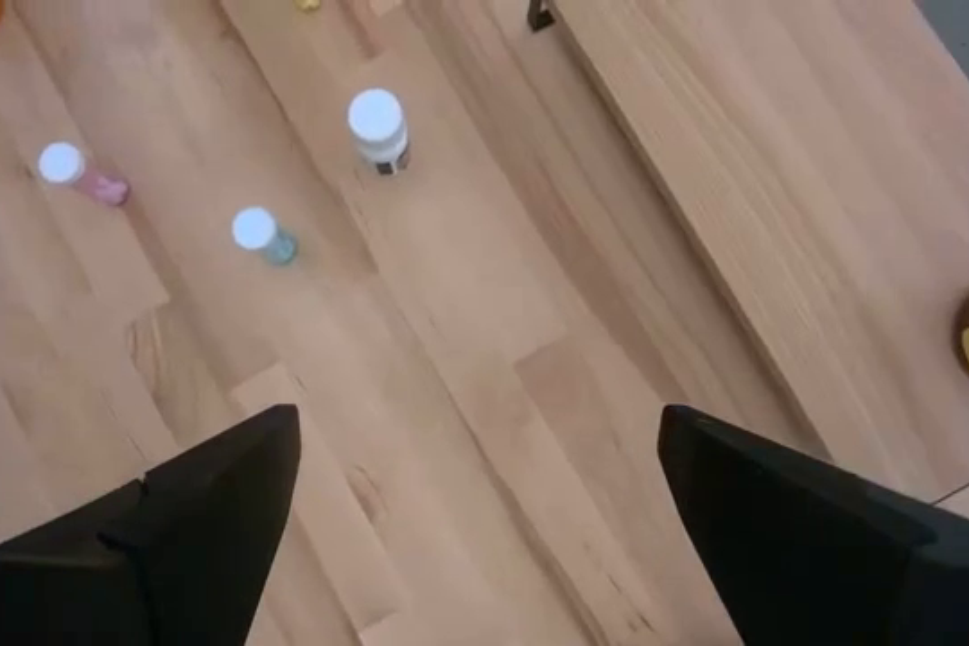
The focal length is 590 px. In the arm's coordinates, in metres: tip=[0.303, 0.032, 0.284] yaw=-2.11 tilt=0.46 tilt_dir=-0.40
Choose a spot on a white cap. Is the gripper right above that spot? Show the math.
White cap: at (63, 160)
Where the gripper would land: (473, 396)
Gap right in the image ≈ -0.256 m
Gap up in the image ≈ 0.146 m
Image right, in the arm's axes = (cos(yaw), sin(yaw)) = (cos(-2.11), sin(-2.11)) = (-0.513, -0.858)
Image up, in the arm's axes = (-sin(yaw), cos(yaw)) = (0.858, -0.513)
Move = gap right × image right + gap up × image up = -0.256 × (-0.513, -0.858) + 0.146 × (0.858, -0.513) = (0.257, 0.145) m
New position = tip + move = (0.303, 0.032) + (0.257, 0.145) = (0.560, 0.177) m
Distance to move = √(0.257² + 0.145²) = 0.295 m
Lined up (within 0.02 m)? 0.295 ≥ 0.02, so no
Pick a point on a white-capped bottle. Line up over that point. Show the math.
White-capped bottle: at (259, 234)
Where the gripper would land: (473, 396)
Gap right in the image ≈ -0.130 m
Gap up in the image ≈ 0.099 m
Image right, in the arm's axes = (cos(yaw), sin(yaw)) = (cos(-2.11), sin(-2.11)) = (-0.513, -0.858)
Image up, in the arm's axes = (-sin(yaw), cos(yaw)) = (0.858, -0.513)
Move = gap right × image right + gap up × image up = -0.130 × (-0.513, -0.858) + 0.099 × (0.858, -0.513) = (0.152, 0.061) m
New position = tip + move = (0.303, 0.032) + (0.152, 0.061) = (0.455, 0.093) m
Distance to move = √(0.152² + 0.061²) = 0.164 m
Already lined up (within 0.02 m)? 0.164 ≥ 0.02, so no
